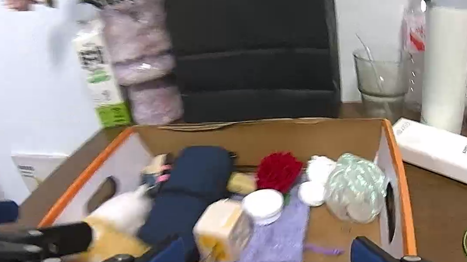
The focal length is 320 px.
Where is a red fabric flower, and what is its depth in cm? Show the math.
Location: (278, 171)
Opposite edges: (258, 167), (298, 175)
Apparent size = √((298 - 258)² + (175 - 167)²) = 41 px
Physical size ≈ 4.6 cm
Depth = focal length · physical size / apparent size = 320 · 4.6 / 41 = 35.9 cm
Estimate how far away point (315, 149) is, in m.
0.371
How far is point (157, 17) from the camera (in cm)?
47.1
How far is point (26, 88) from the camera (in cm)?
77.3
